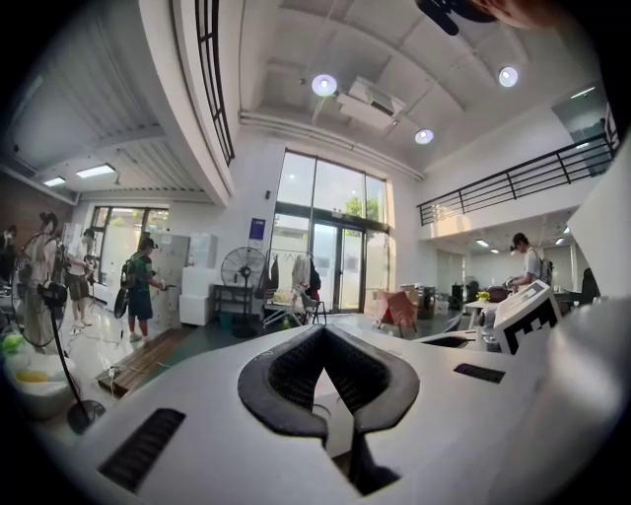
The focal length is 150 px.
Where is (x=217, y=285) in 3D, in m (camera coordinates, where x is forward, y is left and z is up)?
(2.407, 1.869, -0.608)

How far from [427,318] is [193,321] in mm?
5217

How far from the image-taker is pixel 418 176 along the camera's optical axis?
443.4cm

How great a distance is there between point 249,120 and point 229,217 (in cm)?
255.8

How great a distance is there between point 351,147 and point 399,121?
1891 mm

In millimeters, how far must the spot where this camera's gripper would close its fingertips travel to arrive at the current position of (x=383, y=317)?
3108

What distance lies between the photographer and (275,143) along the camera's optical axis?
132.34 inches

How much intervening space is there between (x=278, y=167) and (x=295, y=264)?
7.997 ft

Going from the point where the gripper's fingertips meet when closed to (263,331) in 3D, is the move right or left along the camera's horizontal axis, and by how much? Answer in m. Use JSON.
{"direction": "left", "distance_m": 0.935}

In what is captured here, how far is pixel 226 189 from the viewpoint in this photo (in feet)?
8.568

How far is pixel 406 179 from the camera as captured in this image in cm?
471.3

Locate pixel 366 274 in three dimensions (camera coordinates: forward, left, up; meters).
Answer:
(4.116, -1.338, -0.632)

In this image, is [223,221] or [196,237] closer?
[196,237]

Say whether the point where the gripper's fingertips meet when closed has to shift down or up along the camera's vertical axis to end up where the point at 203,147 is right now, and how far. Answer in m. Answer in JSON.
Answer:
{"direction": "up", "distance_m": 1.412}

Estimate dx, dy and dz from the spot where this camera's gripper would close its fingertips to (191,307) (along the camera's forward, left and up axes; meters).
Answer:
(1.886, 2.163, -0.875)

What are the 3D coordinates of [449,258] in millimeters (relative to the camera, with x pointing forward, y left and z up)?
(5137, -5468, -270)

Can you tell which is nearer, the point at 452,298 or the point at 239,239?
the point at 239,239

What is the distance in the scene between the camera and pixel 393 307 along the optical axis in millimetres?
2480

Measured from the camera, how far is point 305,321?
2.834 m

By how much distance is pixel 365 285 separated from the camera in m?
4.064

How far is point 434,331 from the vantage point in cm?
238.2

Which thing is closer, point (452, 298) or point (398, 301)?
point (398, 301)

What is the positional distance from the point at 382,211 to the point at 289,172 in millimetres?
3091

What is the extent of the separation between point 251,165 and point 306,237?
7.271 ft

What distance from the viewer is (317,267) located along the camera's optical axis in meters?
3.710

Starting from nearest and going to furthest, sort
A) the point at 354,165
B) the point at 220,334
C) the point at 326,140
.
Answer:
the point at 220,334 < the point at 326,140 < the point at 354,165

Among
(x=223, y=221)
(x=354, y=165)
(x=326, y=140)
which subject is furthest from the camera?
(x=354, y=165)
